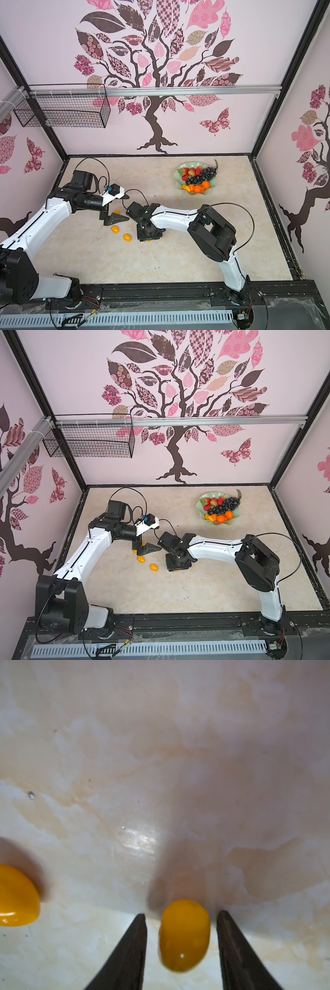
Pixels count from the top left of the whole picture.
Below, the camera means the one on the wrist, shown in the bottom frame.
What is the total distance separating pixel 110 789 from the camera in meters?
0.08

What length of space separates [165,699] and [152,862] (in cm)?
6.6

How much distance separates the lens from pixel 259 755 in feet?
0.22

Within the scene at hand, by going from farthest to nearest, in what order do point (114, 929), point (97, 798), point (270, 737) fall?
point (114, 929)
point (97, 798)
point (270, 737)

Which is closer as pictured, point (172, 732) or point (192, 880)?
point (172, 732)

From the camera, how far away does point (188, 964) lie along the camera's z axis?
79 mm

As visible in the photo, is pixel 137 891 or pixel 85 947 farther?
pixel 85 947

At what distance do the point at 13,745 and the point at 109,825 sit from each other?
0.05 metres

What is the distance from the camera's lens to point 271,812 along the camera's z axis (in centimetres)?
7.2

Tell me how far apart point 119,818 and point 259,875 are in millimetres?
69

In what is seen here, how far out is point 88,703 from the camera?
0.07m

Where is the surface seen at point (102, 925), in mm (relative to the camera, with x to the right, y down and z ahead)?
(-36, 55, 115)

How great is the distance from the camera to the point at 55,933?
12.6 cm

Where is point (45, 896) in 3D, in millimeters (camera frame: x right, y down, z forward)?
(-69, 39, 116)

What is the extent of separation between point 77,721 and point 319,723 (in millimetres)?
91

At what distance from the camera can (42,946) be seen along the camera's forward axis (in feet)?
0.44

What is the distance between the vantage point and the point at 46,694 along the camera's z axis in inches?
3.00

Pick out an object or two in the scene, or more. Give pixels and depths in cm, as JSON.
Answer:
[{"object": "kumquat", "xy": [184, 936], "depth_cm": 8.0}, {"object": "tabletop", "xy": [210, 774], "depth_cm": 7.2}]
